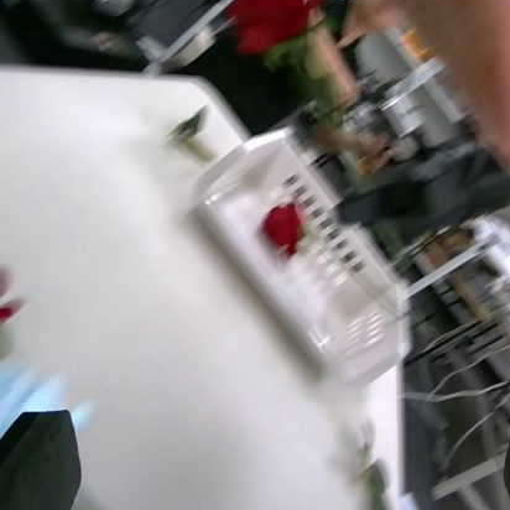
For my lab report, what is the width of the red flower at x=285, y=227 in centimetres? Spell it out. Answer: Six centimetres
